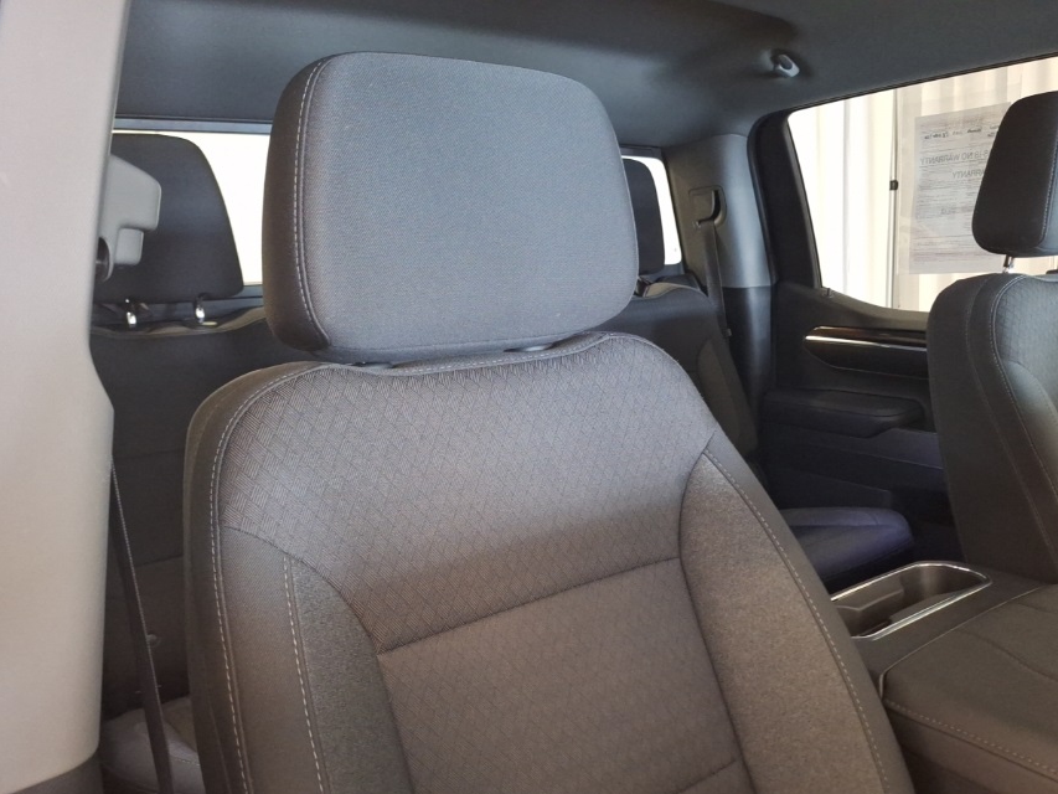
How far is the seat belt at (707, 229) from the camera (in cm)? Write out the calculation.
Edges: (714, 186), (727, 339)
Actual size ~ 35.3 cm
Size in pixels = sqrt((727 - 714)**2 + (339 - 186)**2) = 154 px
Focal length ~ 840 px
Distance from the camera = focal length * actual size / size in pixels = 840 * 35.3 / 154 = 192.5 cm
